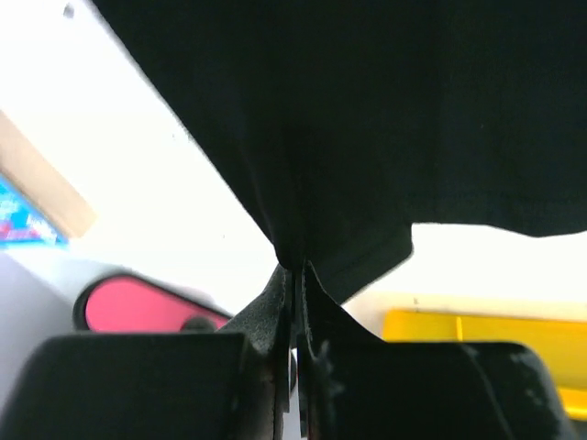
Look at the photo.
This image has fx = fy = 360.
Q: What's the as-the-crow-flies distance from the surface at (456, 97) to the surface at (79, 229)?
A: roughly 24.7 cm
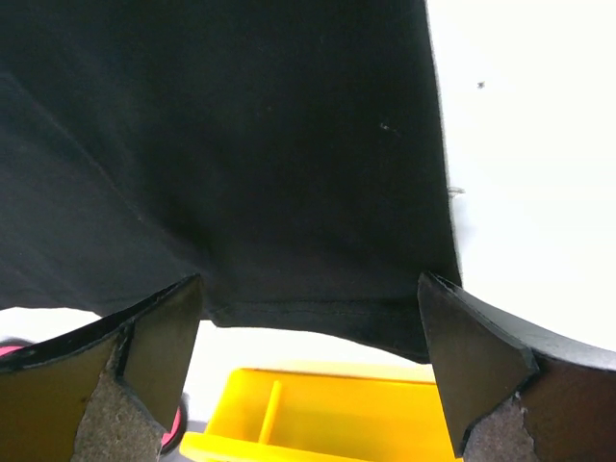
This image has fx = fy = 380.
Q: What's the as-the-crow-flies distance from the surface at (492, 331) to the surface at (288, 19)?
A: roughly 8.7 cm
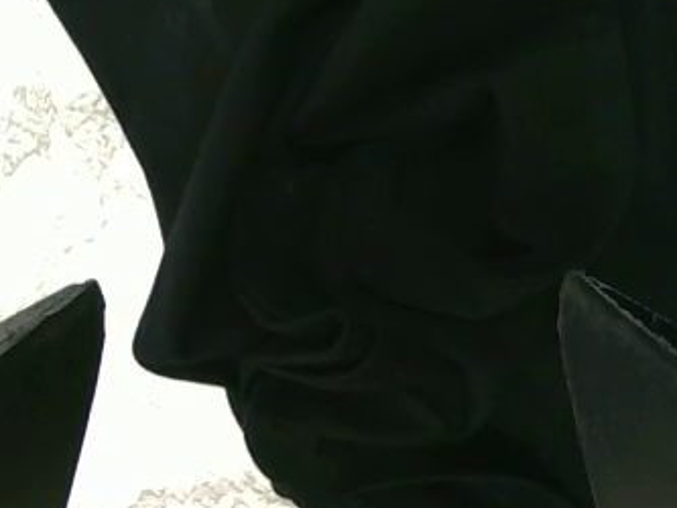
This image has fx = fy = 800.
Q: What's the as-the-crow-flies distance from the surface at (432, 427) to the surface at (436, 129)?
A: roughly 8.4 cm
